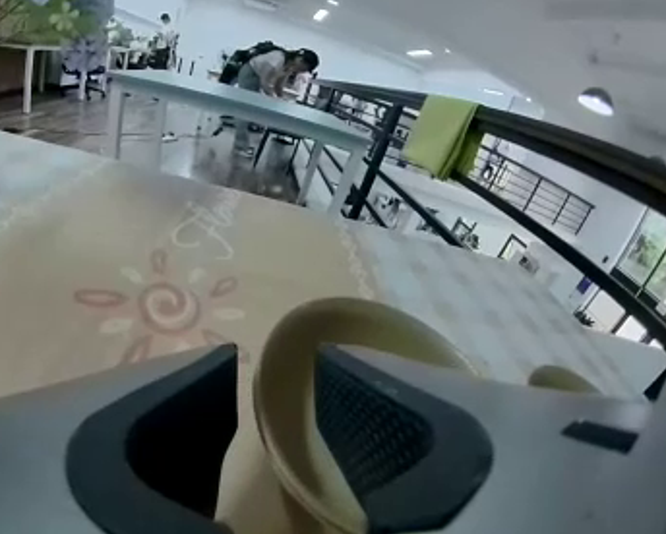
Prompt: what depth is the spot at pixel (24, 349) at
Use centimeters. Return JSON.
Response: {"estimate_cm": 10.0}

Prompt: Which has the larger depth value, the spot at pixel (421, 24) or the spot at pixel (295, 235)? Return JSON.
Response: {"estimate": "spot at pixel (421, 24)"}

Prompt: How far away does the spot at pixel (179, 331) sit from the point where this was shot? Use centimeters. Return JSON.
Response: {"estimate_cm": 16.0}

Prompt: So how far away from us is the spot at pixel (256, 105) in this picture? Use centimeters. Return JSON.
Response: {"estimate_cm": 106.8}

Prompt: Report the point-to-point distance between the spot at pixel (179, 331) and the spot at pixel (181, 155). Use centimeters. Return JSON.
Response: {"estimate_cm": 254.0}

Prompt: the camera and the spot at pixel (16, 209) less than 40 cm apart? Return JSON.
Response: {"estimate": true}

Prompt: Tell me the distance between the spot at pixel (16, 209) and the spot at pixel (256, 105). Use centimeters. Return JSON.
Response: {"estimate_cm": 111.9}

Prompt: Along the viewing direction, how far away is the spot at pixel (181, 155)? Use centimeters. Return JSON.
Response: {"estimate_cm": 216.3}

